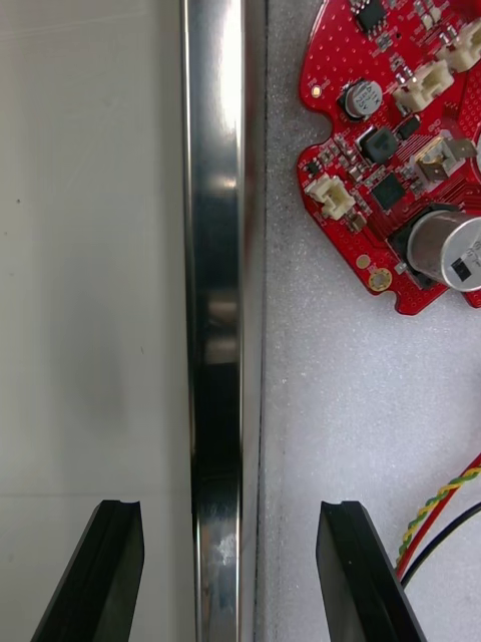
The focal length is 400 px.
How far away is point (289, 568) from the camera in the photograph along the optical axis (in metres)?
0.13

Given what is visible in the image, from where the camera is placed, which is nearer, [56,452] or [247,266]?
[247,266]

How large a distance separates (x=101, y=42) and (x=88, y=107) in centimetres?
1.5

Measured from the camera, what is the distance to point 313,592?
13.2 centimetres

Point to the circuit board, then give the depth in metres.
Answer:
[400, 150], 0.087 metres

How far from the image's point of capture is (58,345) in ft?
0.38

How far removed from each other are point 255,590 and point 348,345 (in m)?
0.09

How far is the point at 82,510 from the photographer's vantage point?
130 millimetres

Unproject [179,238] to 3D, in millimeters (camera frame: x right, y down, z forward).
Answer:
(-14, -22, 106)

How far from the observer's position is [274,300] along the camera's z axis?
103mm

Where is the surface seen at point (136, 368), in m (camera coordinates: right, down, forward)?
(-0.028, 0.014, 0.116)

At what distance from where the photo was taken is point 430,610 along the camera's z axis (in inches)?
5.32

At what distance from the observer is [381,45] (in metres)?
0.08

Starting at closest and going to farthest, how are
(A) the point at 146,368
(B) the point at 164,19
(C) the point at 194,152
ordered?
(C) the point at 194,152
(B) the point at 164,19
(A) the point at 146,368

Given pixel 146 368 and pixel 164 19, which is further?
pixel 146 368

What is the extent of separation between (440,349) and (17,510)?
0.14 m

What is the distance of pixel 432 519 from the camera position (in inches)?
4.87

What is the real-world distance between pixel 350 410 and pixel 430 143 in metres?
0.07
